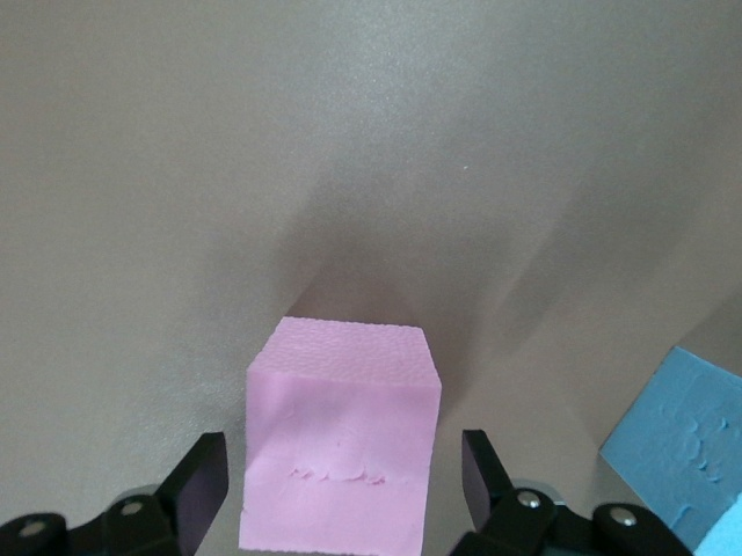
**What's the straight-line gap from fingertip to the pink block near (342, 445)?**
2.5 cm

